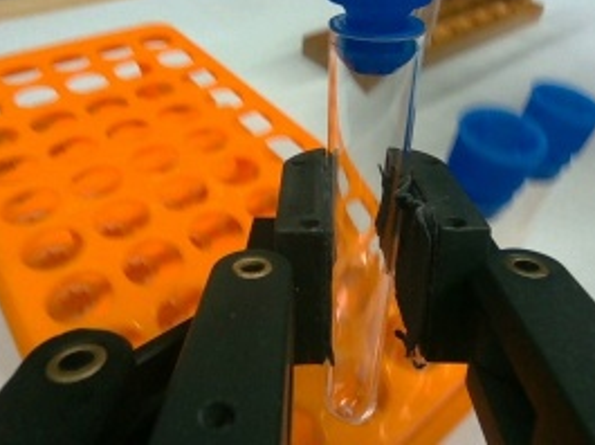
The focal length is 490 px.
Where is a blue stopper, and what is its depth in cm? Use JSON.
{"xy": [497, 151], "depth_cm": 8.5}
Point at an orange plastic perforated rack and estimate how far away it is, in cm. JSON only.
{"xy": [113, 147], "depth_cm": 19.0}
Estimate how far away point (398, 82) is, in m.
0.07
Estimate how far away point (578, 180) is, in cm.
28.1
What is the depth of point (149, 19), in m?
0.39
